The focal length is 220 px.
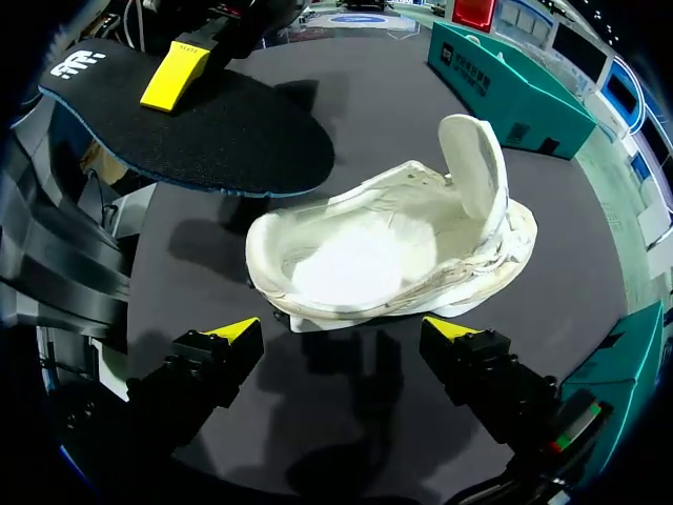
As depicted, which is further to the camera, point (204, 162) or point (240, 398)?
point (240, 398)

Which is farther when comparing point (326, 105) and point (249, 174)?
point (326, 105)

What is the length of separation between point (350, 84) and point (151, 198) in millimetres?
439

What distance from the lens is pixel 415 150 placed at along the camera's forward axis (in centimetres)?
28.7

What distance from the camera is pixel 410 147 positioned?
11.42 inches

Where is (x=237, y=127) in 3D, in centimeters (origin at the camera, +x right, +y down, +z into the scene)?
(-5.3, -5.8, 9.4)

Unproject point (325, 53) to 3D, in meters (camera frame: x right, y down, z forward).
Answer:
(-0.046, -0.544, 0.472)

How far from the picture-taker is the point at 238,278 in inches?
8.84

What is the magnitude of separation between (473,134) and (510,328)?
8.78 inches

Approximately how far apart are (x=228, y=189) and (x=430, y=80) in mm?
526

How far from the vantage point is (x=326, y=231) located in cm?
16.7

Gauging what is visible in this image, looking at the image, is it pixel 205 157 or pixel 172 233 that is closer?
pixel 205 157

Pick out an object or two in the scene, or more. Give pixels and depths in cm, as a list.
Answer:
- insole (189,132): 7.9 cm

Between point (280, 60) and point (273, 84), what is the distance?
0.188 m

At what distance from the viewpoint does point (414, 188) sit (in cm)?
15.2

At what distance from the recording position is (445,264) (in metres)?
0.104

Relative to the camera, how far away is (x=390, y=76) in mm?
390

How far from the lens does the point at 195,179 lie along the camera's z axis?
0.079m
